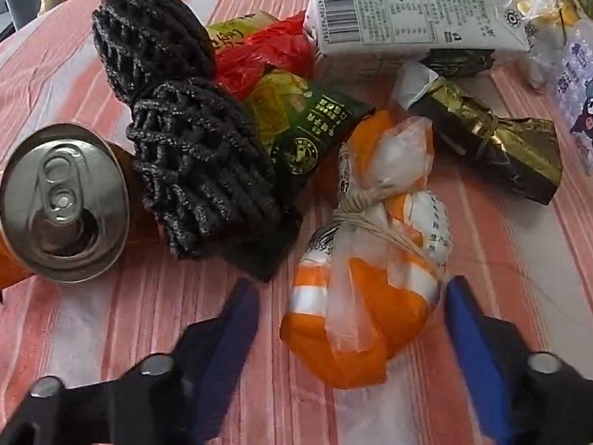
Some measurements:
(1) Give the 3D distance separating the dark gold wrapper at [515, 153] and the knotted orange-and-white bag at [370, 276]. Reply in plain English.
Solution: The Euclidean distance from the dark gold wrapper at [515, 153] to the knotted orange-and-white bag at [370, 276] measures 93 mm.
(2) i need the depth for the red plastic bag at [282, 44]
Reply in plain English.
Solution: The distance between the lens and the red plastic bag at [282, 44] is 190 mm.
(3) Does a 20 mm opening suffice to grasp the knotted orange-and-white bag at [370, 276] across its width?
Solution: no
